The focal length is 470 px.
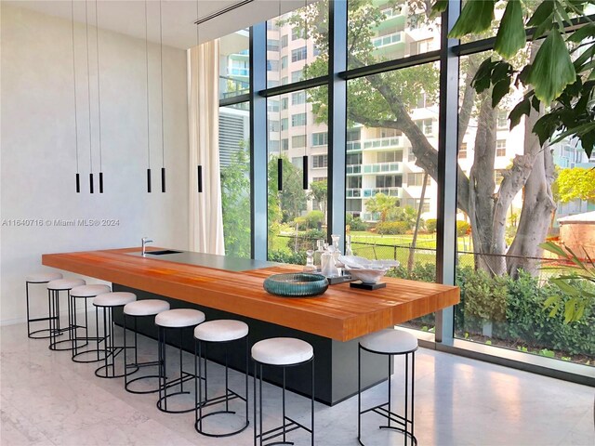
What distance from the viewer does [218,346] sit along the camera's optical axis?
13.4 feet

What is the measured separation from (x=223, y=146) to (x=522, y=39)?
6050 millimetres

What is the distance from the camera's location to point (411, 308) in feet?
9.23

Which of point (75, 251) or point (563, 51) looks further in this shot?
point (75, 251)

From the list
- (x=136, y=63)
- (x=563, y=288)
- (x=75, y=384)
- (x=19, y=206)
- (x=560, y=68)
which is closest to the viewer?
(x=560, y=68)

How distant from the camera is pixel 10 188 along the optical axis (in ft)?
17.4

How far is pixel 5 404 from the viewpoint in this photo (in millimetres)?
3232

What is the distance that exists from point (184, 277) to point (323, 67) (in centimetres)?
326

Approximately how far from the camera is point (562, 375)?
371cm

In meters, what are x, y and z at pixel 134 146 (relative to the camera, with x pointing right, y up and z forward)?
(-2.22, 1.04, 6.37)

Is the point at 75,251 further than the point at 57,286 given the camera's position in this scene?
Yes

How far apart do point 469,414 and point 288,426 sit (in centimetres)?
122

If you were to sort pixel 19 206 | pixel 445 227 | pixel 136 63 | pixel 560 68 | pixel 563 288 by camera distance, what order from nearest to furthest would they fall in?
pixel 560 68, pixel 563 288, pixel 445 227, pixel 19 206, pixel 136 63

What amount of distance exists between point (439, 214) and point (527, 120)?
113 cm

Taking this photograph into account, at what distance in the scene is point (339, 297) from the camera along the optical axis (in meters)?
2.92

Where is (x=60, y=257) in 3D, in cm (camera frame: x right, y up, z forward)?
(-260, -38, 514)

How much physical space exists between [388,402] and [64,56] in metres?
5.40

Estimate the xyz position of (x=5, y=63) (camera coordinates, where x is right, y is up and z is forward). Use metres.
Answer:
(-3.27, 1.78, 5.23)

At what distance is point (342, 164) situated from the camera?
525 cm

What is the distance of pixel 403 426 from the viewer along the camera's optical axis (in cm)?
297

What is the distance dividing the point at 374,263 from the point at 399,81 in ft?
8.91

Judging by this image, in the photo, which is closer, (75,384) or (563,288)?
(563,288)

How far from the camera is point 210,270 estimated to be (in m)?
4.00
